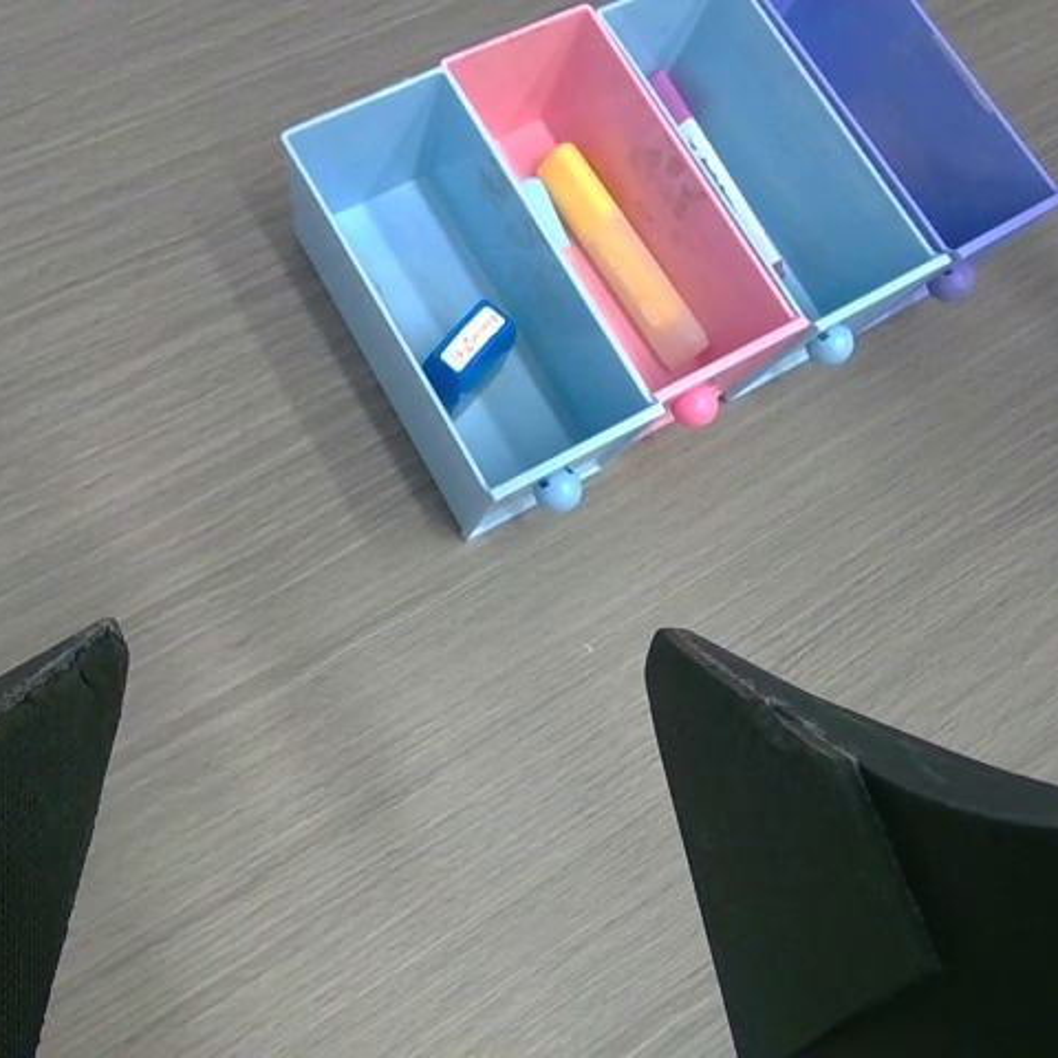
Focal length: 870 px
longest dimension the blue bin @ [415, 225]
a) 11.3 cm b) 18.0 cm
b) 18.0 cm
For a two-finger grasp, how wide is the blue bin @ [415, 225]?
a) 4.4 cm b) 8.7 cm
b) 8.7 cm
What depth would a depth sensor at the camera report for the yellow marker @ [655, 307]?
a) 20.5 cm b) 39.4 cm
b) 39.4 cm
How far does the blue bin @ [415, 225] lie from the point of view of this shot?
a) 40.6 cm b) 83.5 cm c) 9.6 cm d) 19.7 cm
a) 40.6 cm
